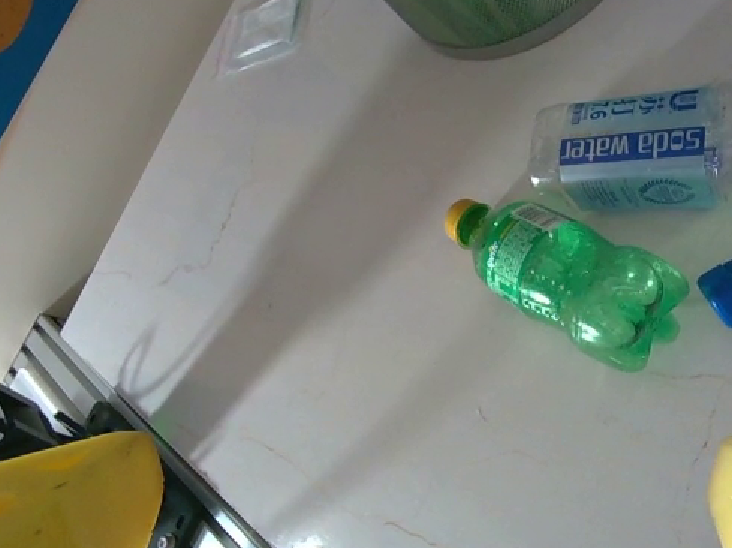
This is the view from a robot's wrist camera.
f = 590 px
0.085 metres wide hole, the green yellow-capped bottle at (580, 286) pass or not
Yes.
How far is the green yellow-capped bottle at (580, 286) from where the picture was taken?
0.299 metres.
